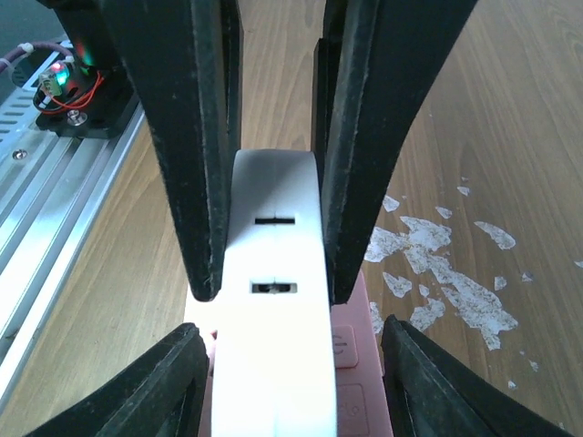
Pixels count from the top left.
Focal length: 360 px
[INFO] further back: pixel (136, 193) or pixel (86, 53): pixel (86, 53)
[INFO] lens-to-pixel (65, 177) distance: 10 inches
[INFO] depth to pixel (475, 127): 12 inches
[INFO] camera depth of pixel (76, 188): 10 inches
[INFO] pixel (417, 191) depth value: 10 inches
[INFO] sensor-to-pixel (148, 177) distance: 10 inches
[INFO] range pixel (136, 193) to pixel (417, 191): 8 inches
